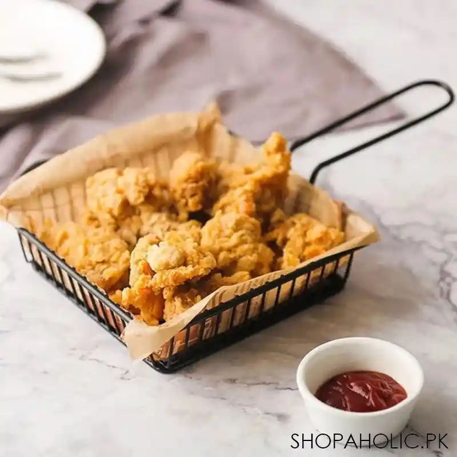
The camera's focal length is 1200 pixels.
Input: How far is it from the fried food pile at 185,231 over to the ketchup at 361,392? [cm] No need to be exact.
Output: 16 cm
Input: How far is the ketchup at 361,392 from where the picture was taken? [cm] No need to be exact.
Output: 66 cm
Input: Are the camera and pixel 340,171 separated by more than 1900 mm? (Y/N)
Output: N
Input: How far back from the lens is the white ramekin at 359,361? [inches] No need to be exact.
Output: 27 in
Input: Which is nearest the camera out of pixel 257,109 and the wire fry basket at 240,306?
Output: the wire fry basket at 240,306
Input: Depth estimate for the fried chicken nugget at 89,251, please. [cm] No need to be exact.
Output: 73 cm
